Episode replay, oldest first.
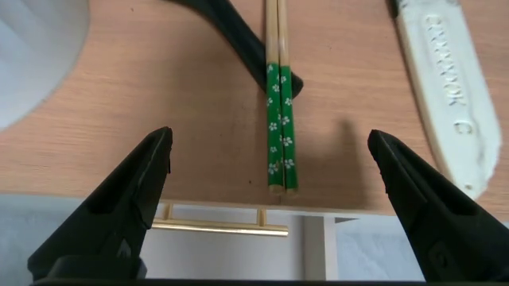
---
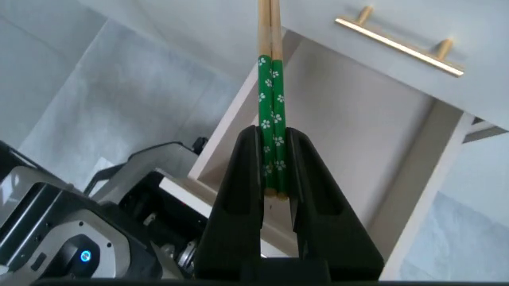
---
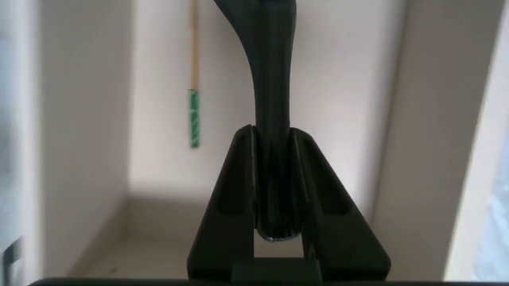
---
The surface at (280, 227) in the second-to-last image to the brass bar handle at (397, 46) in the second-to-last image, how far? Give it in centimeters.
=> 35.1
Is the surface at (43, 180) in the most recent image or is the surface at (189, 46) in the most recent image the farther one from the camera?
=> surface at (189, 46) in the most recent image
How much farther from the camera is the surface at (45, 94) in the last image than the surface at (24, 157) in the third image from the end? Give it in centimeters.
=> 6.8
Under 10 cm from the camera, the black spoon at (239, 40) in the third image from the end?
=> No.
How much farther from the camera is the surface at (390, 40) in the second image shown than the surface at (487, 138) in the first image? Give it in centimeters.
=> 12.4
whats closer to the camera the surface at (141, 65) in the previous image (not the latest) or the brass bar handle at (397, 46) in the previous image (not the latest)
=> brass bar handle at (397, 46) in the previous image (not the latest)
